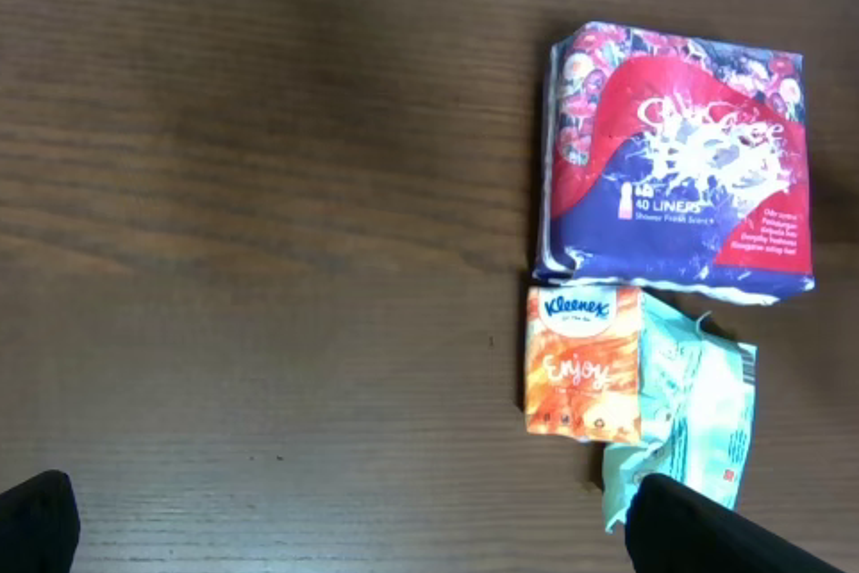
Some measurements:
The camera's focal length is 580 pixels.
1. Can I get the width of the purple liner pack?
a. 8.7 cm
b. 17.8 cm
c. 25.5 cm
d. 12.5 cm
d
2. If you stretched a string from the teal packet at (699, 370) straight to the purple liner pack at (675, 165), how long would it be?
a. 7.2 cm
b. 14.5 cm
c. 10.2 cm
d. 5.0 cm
c
